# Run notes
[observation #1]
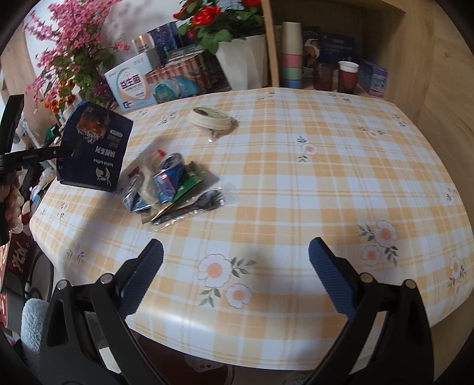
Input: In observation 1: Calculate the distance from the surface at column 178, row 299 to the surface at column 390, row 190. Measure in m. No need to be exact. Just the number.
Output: 0.32
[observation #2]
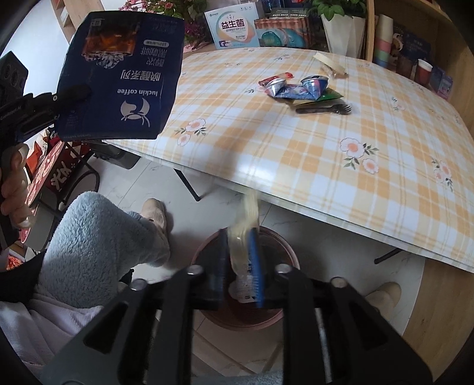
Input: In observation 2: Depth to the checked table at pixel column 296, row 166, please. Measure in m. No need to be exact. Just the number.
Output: 0.22
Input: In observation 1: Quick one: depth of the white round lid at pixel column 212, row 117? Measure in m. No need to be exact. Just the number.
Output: 0.31
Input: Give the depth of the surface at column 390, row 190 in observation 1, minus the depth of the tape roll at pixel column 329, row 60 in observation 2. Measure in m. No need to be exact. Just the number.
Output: -0.10
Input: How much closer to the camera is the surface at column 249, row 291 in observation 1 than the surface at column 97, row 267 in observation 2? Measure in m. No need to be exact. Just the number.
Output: 0.07
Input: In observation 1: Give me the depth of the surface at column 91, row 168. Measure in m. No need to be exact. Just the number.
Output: 0.24
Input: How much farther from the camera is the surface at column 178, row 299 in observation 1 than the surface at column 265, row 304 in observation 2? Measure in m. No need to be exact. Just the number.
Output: 0.10
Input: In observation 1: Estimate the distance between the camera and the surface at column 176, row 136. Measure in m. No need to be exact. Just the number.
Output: 0.37
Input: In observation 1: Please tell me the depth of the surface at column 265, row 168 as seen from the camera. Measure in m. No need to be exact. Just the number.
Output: 0.27
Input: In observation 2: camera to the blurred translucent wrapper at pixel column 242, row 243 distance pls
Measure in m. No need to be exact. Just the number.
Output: 0.12
